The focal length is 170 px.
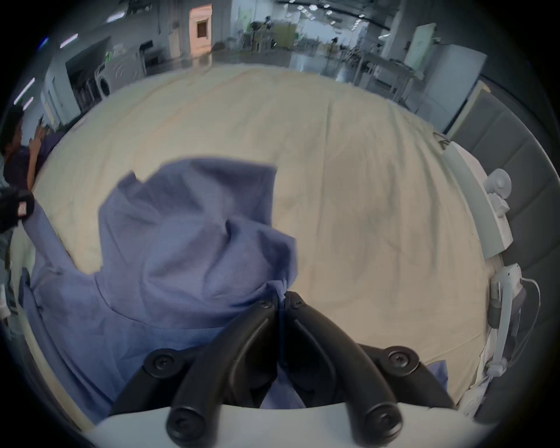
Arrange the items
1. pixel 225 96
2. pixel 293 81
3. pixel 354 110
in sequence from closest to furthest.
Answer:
1. pixel 225 96
2. pixel 354 110
3. pixel 293 81

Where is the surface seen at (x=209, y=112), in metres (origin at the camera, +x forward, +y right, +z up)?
(0.218, -0.116, 0.184)

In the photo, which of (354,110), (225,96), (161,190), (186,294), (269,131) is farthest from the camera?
(354,110)

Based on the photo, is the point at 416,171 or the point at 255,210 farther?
the point at 416,171

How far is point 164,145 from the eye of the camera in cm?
17.4

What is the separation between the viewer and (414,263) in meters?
0.137

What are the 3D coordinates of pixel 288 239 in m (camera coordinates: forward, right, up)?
(0.124, 0.007, -0.012)

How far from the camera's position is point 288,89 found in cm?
29.5

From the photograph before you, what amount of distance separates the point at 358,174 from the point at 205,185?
0.559 ft

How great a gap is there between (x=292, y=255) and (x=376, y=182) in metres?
0.148

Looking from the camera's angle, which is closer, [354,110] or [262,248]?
[262,248]

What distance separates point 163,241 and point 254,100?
0.917ft

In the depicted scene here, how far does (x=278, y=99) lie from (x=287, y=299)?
330 millimetres

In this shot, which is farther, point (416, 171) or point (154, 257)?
point (416, 171)

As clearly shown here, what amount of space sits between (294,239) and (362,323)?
9.2 centimetres

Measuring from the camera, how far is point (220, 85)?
0.287 meters

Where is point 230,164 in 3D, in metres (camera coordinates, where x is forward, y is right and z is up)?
(0.139, -0.044, 0.053)

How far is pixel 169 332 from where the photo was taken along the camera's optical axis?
0.297ft

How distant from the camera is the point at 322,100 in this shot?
0.930 ft

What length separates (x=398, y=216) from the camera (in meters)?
0.162

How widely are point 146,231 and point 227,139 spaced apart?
0.143 metres

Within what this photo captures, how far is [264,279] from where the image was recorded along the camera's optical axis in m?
0.119

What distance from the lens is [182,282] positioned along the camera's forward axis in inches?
4.23
